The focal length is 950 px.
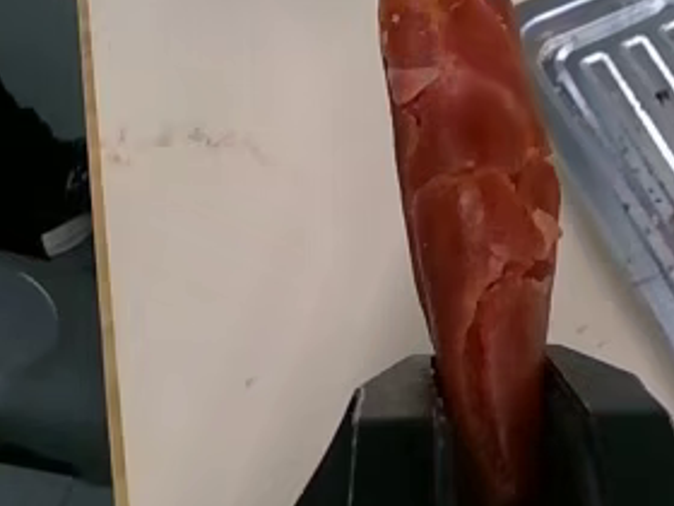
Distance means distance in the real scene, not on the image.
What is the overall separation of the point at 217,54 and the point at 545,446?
0.816ft

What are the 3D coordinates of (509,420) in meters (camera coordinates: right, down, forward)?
(0.014, 0.014, 0.078)

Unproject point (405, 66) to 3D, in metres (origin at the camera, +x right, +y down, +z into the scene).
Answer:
(0.007, -0.019, 0.101)

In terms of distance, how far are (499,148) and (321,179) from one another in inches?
7.29

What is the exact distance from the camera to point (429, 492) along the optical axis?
0.219 feet

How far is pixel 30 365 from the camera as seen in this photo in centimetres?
42.3

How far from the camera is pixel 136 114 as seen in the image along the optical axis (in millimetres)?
304

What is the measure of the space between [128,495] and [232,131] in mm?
111

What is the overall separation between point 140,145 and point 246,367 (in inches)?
3.27

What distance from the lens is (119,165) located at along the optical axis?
29.4 centimetres

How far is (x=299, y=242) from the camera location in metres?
0.267

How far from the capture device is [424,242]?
0.290ft

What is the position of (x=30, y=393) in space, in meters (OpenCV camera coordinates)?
(-0.130, 0.061, 0.421)

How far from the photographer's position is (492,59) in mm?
100

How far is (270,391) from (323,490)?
0.180 m

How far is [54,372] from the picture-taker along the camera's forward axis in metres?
0.429

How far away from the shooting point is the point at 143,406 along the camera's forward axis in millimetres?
253
